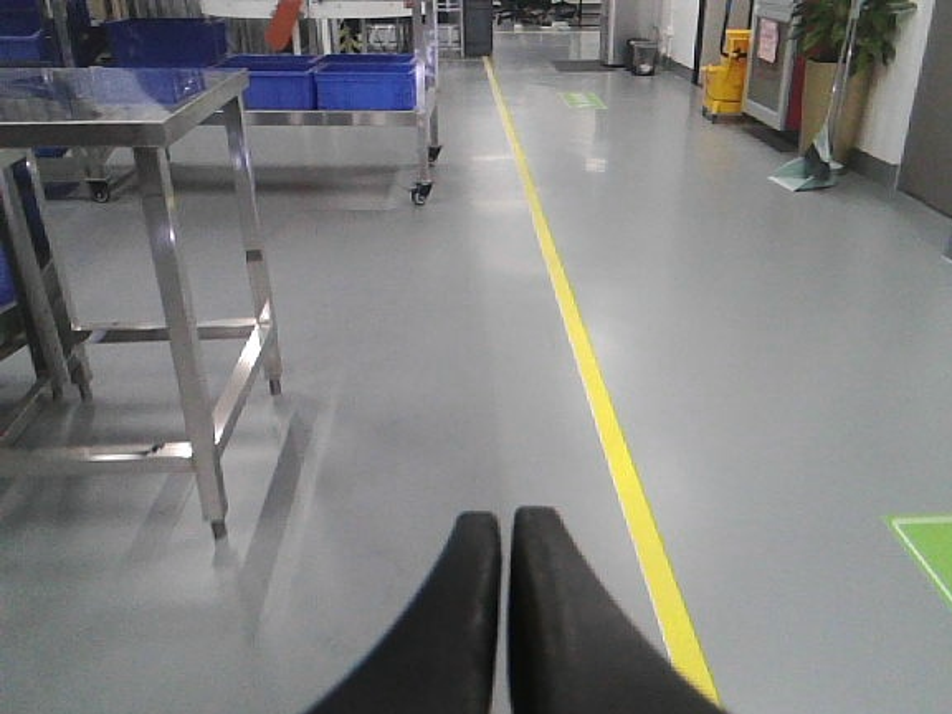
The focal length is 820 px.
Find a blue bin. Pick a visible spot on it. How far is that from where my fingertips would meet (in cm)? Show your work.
Where the fingertips would meet: pixel (511, 565), depth ≈ 12.0 cm
Blue bin: pixel (347, 86), depth ≈ 343.8 cm
Forward = object depth − fingertip depth = 343.8 − 12.0 = 331.8 cm
Right of the fingertips ≈ -67.8 cm
Down from the fingertips ≈ -118.0 cm
Total distance = √(forward² + right² + down²) = √(331.8² + (-67.8)² + (-118.0)²) = 358.6 cm
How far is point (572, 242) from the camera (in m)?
3.11
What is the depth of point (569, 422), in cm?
193.5
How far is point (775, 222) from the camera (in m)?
3.35
